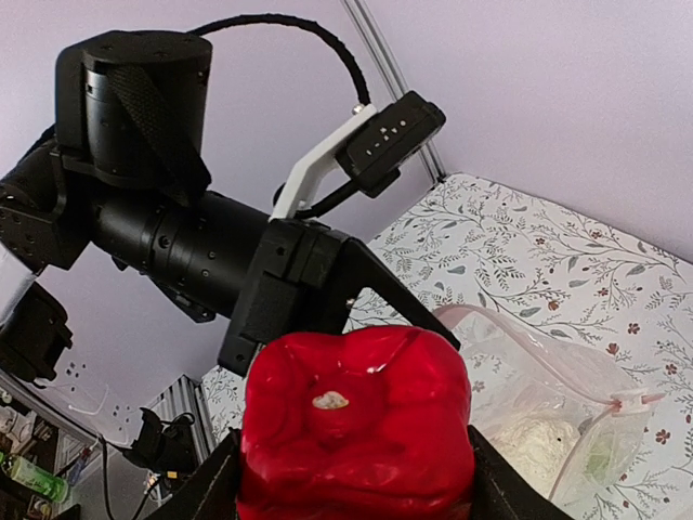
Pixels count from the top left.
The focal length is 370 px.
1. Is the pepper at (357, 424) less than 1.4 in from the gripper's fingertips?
yes
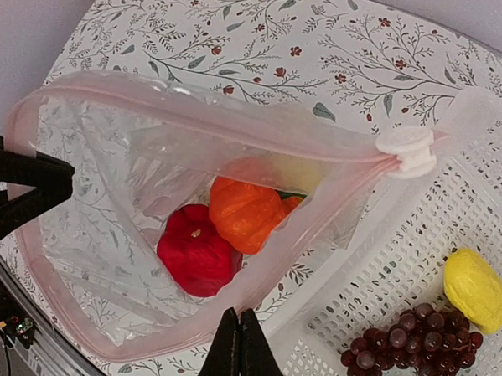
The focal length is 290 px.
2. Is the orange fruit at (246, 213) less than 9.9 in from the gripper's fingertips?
yes
